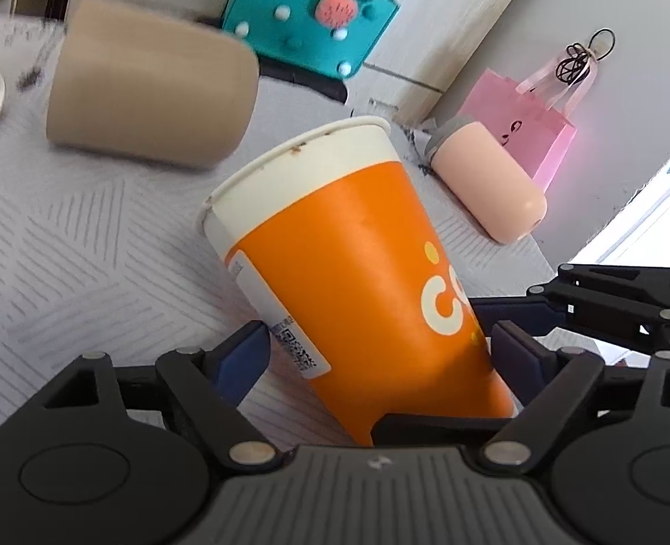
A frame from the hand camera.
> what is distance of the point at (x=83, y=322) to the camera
approx. 0.151 meters
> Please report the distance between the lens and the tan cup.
approx. 0.175 meters
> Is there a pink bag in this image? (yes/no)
yes
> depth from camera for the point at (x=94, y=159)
approx. 0.200 meters
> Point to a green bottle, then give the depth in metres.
I'd need a view that shows the green bottle, and this one doesn't.
